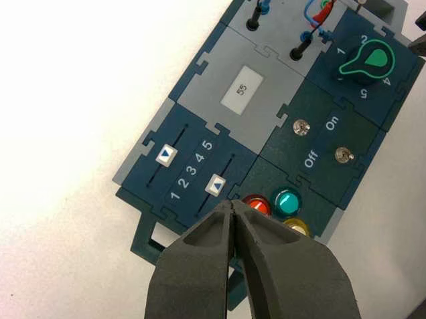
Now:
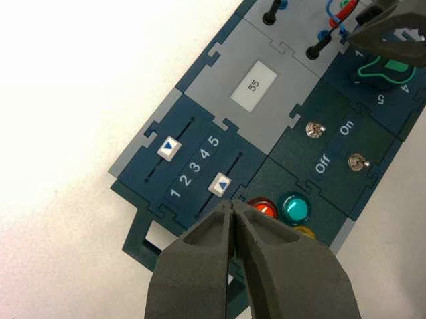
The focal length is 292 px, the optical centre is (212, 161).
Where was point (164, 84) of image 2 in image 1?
[159, 91]
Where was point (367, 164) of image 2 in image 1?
[352, 157]
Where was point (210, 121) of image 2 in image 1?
[203, 126]
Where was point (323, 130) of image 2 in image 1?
[309, 127]
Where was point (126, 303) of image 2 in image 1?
[139, 297]
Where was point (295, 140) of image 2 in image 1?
[283, 139]
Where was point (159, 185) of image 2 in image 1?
[159, 189]
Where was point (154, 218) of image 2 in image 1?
[157, 220]
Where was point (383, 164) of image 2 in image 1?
[368, 155]
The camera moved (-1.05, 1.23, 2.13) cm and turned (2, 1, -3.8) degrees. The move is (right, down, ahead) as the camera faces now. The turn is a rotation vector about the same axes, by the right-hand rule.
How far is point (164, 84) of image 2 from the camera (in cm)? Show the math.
Same point in image 1: (159, 91)
Lens distortion: small
Corrected for the turn = (159, 91) rotated by (-2, -1, 3.8) degrees = (159, 98)
Disparity in y = 98 − 84 = 14 px
Pixels from centre = 98 − 161 = -63 px
Depth = (focal length × move down − pixels from centre × move ahead) / disparity = (292 × 1.23 − (-63) × 2.13) / 14 = (359.16 − (-134.19)) / 14 = 493.35 / 14 = 35.2 cm
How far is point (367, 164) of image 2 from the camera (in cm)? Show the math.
Same point in image 1: (352, 157)
Lens distortion: small
Corrected for the turn = (352, 157) rotated by (-2, -1, 3.8) degrees = (346, 176)
Disparity in x = 346 − 367 = -21 px
Pixels from centre = 346 − 212 = 134 px
Depth = (focal length × move right − pixels from centre × move ahead) / disparity = (292 × (-1.05) − 134 × 2.13) / (-21) = (-306.6 − 285.42) / (-21) = -592.02 / (-21) = 28.2 cm
